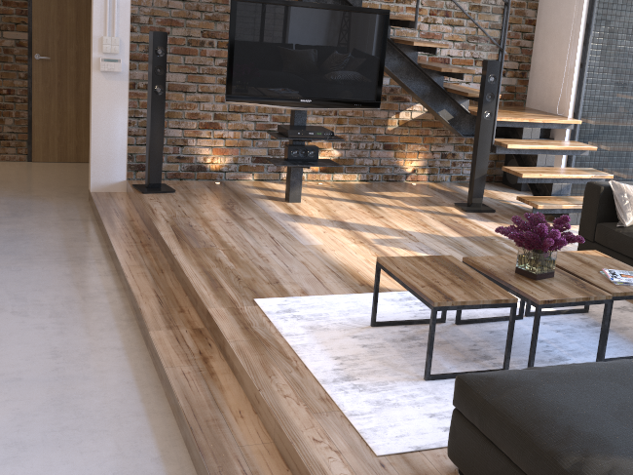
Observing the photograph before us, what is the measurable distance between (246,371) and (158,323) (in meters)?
0.89

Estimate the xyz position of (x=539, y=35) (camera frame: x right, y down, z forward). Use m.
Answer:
(2.07, -1.88, 7.85)

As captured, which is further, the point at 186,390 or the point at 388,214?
the point at 388,214

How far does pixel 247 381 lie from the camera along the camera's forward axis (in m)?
3.60

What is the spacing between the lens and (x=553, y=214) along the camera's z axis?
6947 mm

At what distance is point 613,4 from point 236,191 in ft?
11.4

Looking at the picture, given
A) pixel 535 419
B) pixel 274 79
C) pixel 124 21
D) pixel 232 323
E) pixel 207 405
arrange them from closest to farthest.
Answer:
pixel 535 419 → pixel 207 405 → pixel 232 323 → pixel 274 79 → pixel 124 21

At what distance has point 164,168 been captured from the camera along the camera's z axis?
7.14m

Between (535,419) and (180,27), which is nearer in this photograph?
(535,419)

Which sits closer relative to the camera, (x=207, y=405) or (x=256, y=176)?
(x=207, y=405)

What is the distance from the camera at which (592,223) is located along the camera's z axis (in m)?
5.26

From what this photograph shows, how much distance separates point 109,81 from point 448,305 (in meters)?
4.19

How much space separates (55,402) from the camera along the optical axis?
12.1 ft

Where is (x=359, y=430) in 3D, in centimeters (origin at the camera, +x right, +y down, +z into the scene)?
(16, 70, 316)

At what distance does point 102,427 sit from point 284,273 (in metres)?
1.68

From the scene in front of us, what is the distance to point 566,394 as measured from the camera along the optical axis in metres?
2.67

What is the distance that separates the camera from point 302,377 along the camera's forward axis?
3.59m

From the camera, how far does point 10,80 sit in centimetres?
825

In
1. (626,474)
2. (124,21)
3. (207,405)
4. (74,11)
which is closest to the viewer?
(626,474)

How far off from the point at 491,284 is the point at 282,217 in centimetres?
266

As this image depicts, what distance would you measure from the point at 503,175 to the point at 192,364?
16.3 feet

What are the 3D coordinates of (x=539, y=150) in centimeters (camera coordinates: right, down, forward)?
(185, -72, 701)

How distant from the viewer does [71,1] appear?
8.21 metres
